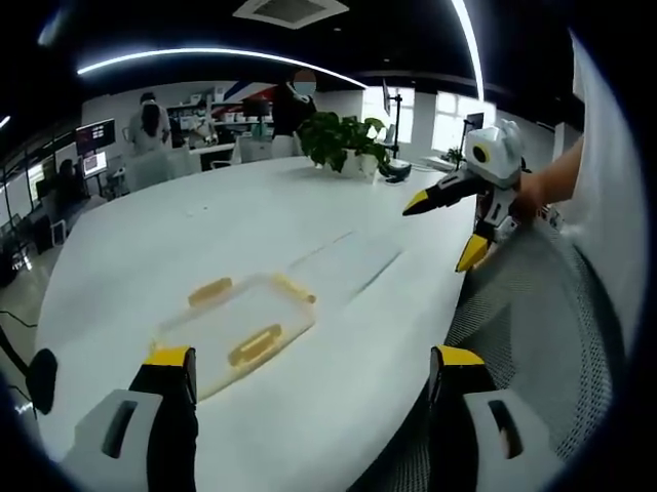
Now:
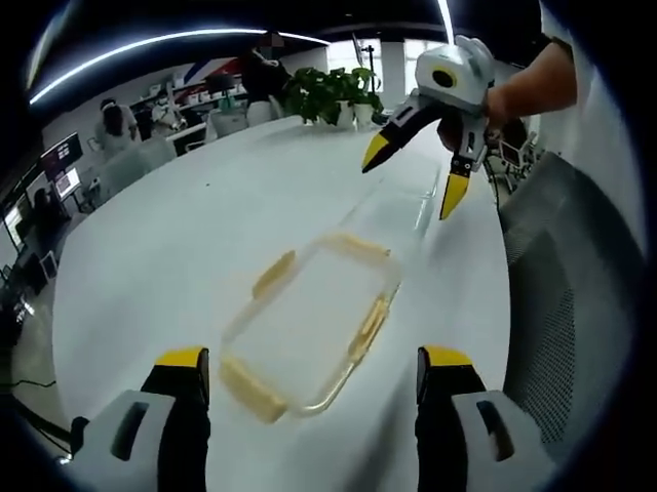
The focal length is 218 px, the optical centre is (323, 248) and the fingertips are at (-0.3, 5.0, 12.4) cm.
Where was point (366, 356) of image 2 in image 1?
[251, 375]
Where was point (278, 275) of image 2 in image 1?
[213, 294]
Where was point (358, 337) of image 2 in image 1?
[237, 352]
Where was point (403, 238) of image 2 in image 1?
[337, 289]
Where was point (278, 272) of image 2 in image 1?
[213, 292]
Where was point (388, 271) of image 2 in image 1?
[305, 314]
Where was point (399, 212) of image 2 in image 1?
[348, 267]
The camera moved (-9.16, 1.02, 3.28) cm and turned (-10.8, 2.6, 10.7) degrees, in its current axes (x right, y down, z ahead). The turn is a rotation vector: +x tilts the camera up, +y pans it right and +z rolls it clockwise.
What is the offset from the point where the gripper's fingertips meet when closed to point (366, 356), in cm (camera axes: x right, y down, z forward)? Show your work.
In image 1: (251, 375)
Lens distortion: too large to triangulate
Estimated depth ≈ 15.8 cm
Right of the camera ≈ 3.5 cm
Down from the camera ≈ 8.7 cm
From the fingertips = (right, down, depth) - fingertips = (3.5, 8.7, 15.8) - (-0.3, 5.0, 12.4) = (3.8, 3.7, 3.4) cm
Between the fingers? no
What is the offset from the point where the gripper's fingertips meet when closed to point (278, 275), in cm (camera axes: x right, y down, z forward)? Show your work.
In image 1: (213, 294)
Lens distortion: too large to triangulate
Estimated depth ≈ 21.1 cm
Right of the camera = (x - centre x) · depth / focal length = (278 - 323) · 21.1 / 218 = -4.4 cm
Down from the camera = (y - centre y) · depth / focal length = (275 - 248) · 21.1 / 218 = 2.6 cm
From the fingertips = (right, down, depth) - fingertips = (-4.4, 2.6, 21.1) - (-0.3, 5.0, 12.4) = (-4.1, -2.4, 8.7) cm
Between the fingers? no
